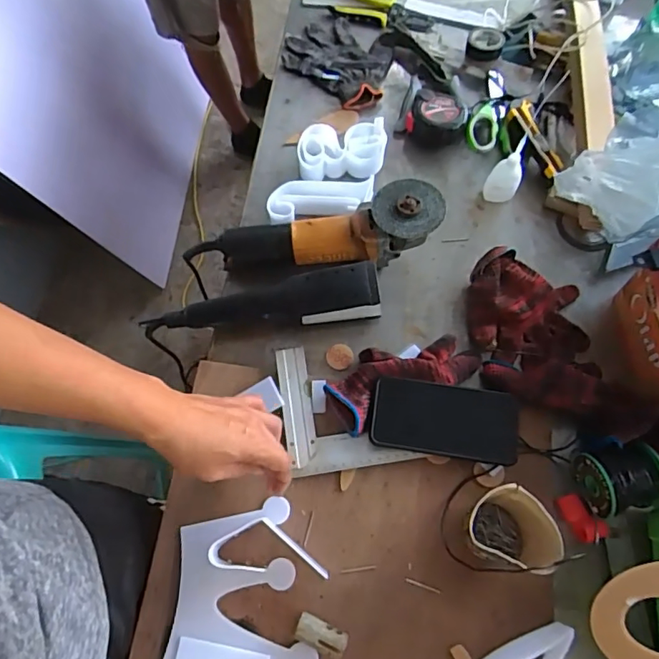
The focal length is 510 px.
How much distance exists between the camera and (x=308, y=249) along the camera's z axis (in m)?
0.652

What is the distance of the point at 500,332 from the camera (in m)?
0.649

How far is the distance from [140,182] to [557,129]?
1.124m

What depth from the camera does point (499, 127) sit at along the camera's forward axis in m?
0.778

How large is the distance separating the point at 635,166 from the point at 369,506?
438 millimetres

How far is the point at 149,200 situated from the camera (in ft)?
4.898

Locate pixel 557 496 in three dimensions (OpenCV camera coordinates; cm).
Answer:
(25.4, 18.7, 57.4)

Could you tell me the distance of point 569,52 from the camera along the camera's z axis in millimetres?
797

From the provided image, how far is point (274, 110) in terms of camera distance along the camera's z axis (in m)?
0.806

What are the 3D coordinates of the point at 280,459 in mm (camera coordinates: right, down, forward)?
(-47, 124, 492)

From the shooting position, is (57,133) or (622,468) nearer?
(622,468)

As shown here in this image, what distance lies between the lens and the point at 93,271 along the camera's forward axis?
1.349m

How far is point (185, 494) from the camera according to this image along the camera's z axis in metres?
0.561

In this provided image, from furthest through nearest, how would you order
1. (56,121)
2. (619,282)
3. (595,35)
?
1. (56,121)
2. (595,35)
3. (619,282)

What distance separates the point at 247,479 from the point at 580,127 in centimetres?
72.4

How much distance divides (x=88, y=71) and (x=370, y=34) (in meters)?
0.801

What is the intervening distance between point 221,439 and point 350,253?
0.304m

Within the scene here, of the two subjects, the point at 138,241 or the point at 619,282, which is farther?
the point at 138,241

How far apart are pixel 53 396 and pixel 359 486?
1.076ft

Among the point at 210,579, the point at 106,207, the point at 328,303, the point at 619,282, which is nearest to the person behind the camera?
the point at 210,579

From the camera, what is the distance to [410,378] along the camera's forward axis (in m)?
0.594

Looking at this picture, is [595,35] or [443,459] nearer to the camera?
[443,459]

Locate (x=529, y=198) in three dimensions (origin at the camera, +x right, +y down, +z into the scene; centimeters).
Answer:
(28.9, -18.9, 75.0)
